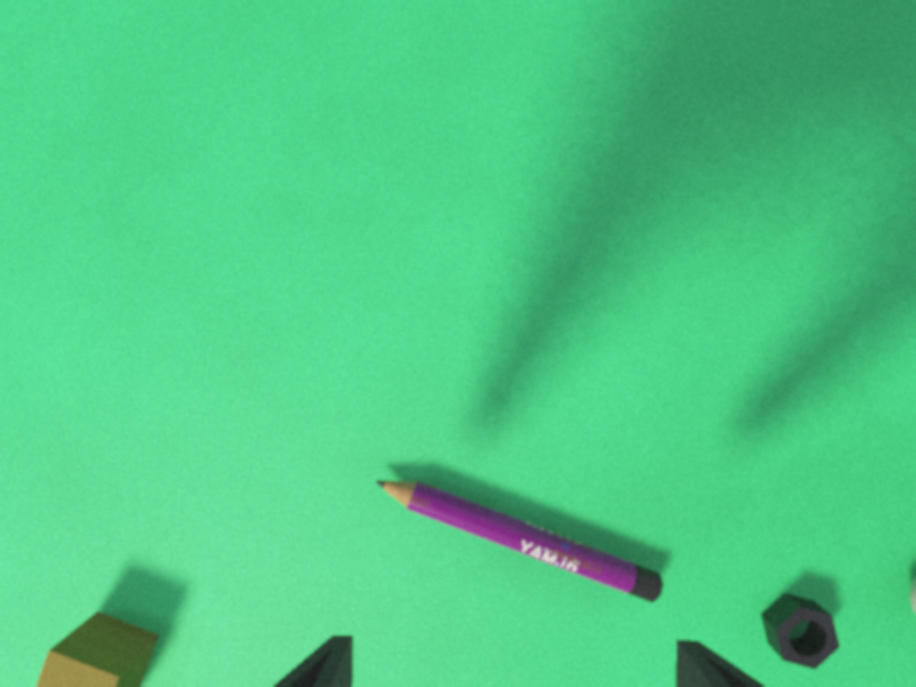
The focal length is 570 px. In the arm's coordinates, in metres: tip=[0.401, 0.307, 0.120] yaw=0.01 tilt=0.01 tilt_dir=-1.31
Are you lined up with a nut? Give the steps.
Nut: at (807, 643)
Going straight down, the gripper lands at: (500, 562)
Error right in the image: about 0.088 m
Error up in the image: about -0.021 m
Image right, in the arm's axes = (cos(yaw), sin(yaw)) = (cos(0.01), sin(0.01)) = (1.000, 0.010)
Image up, in the arm's axes = (-sin(yaw), cos(yaw)) = (-0.010, 1.000)
Move = error right * image right + error up * image up = 0.088 * (1.000, 0.010) + (-0.021) * (-0.010, 1.000) = (0.088, -0.020) m
Target = tip + move = (0.401, 0.307) + (0.088, -0.020) = (0.489, 0.287) m
Length of the move = sqrt(0.088^2 + (-0.020)^2) = 0.090 m
Lined up (within 0.02 m)? 0.090 >= 0.02, so no
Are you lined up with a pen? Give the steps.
Pen: at (526, 539)
Going straight down, the gripper lands at: (500, 562)
Error right in the image: about 0.006 m
Error up in the image: about 0.011 m
Image right, in the arm's axes = (cos(yaw), sin(yaw)) = (cos(0.01), sin(0.01)) = (1.000, 0.010)
Image up, in the arm's axes = (-sin(yaw), cos(yaw)) = (-0.010, 1.000)
Move = error right * image right + error up * image up = 0.006 * (1.000, 0.010) + 0.011 * (-0.010, 1.000) = (0.006, 0.011) m
Target = tip + move = (0.401, 0.307) + (0.006, 0.011) = (0.407, 0.318) m
Length of the move = sqrt(0.006^2 + 0.011^2) = 0.013 m
Lined up (within 0.02 m)? 0.013 < 0.02, so yes
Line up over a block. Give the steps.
Block: at (99, 655)
Going straight down, the gripper lands at: (500, 562)
Error right in the image: about -0.109 m
Error up in the image: about -0.020 m
Image right, in the arm's axes = (cos(yaw), sin(yaw)) = (cos(0.01), sin(0.01)) = (1.000, 0.010)
Image up, in the arm's axes = (-sin(yaw), cos(yaw)) = (-0.010, 1.000)
Move = error right * image right + error up * image up = -0.109 * (1.000, 0.010) + (-0.020) * (-0.010, 1.000) = (-0.109, -0.021) m
Target = tip + move = (0.401, 0.307) + (-0.109, -0.021) = (0.292, 0.286) m
Length of the move = sqrt((-0.109)^2 + (-0.021)^2) = 0.111 m
Lined up before the move (within 0.02 m)? 0.111 >= 0.02, so no
